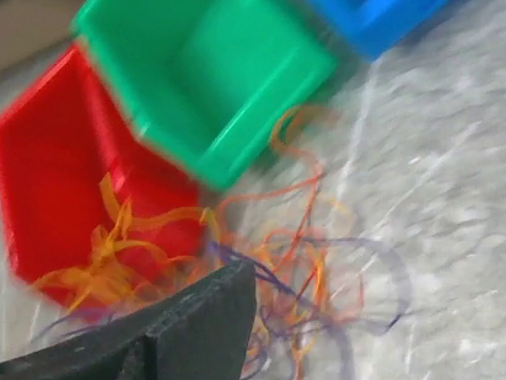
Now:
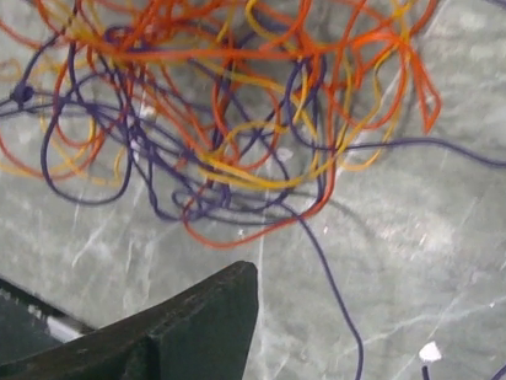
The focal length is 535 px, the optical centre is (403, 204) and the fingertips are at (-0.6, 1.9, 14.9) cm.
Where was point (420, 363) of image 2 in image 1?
out of view
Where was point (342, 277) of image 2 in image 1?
out of view
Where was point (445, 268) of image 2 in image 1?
out of view
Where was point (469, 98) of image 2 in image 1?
[356, 282]
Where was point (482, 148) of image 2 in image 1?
[370, 306]
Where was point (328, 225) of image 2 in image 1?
out of view
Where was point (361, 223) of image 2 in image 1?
out of view
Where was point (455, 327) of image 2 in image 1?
out of view
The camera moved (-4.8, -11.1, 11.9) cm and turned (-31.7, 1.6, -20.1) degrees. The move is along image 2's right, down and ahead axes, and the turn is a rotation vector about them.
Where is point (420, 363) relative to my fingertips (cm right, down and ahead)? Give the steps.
Same point in image 1: out of view, so can't triangulate
Estimated depth ≈ 22.8 cm
Right of the camera = (x - centre x) · depth / focal length = (420 - 403) · 22.8 / 535 = 0.7 cm
Down from the camera = (y - centre y) · depth / focal length = (363 - 204) · 22.8 / 535 = 6.8 cm
Offset = (right, down, depth) - fingertips = (0.7, 6.8, 22.8) - (-0.6, 1.9, 14.9) = (1.3, 4.9, 7.9) cm
Between the fingers? no
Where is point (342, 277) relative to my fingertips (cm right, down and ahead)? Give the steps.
Same point in image 1: out of view, so can't triangulate
Estimated depth ≈ 23.5 cm
Right of the camera = (x - centre x) · depth / focal length = (342 - 403) · 23.5 / 535 = -2.7 cm
Down from the camera = (y - centre y) · depth / focal length = (277 - 204) · 23.5 / 535 = 3.2 cm
Offset = (right, down, depth) - fingertips = (-2.7, 3.2, 23.5) - (-0.6, 1.9, 14.9) = (-2.1, 1.3, 8.6) cm
Between the fingers? no
